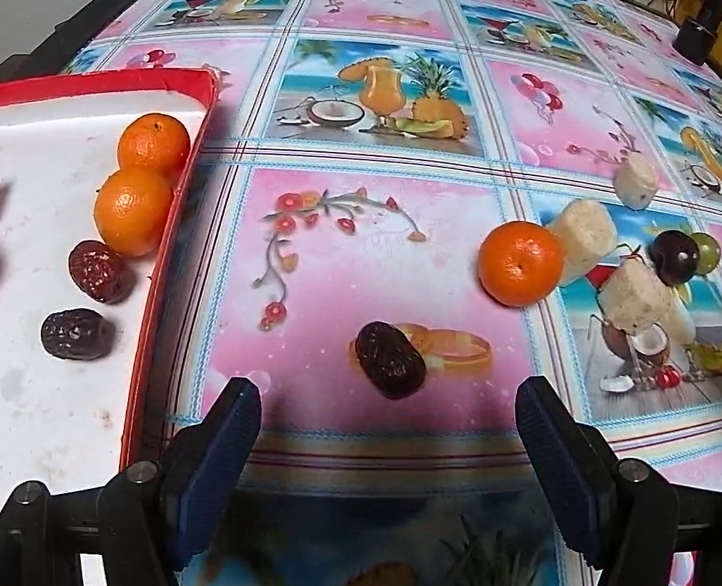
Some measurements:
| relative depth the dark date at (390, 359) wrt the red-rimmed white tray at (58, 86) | -5.1 centimetres |
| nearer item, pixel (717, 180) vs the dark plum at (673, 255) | The dark plum at (673, 255) |
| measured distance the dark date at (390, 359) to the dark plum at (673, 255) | 16.1 centimetres |
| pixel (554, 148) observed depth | 24.2 centimetres |
